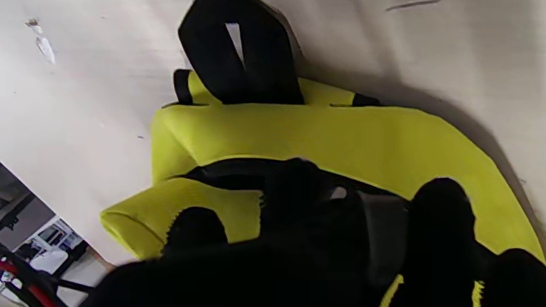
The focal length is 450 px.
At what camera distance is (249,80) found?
24.4 cm

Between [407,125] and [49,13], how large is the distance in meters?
0.301

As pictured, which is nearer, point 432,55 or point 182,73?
point 432,55

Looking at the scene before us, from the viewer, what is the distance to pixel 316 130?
20.0cm

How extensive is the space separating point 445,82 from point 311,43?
70 millimetres

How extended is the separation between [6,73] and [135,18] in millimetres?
301

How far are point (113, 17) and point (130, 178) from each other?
281mm

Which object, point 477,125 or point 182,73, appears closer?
point 477,125

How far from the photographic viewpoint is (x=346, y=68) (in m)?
0.227

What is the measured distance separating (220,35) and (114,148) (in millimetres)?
311

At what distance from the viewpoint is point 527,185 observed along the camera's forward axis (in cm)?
21.2

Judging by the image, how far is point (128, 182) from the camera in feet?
1.889

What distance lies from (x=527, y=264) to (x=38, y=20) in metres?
0.400

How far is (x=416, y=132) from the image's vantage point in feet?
0.626

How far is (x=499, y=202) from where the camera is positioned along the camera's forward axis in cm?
20.4

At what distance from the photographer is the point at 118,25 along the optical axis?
1.045 feet

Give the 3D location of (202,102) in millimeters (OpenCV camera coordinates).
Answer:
(-43, -31, 286)

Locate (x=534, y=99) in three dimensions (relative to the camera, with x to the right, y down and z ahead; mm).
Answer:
(109, -23, 180)

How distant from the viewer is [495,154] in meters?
0.211

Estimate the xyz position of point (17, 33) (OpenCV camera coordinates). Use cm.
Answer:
(-22.7, -10.6, 42.7)
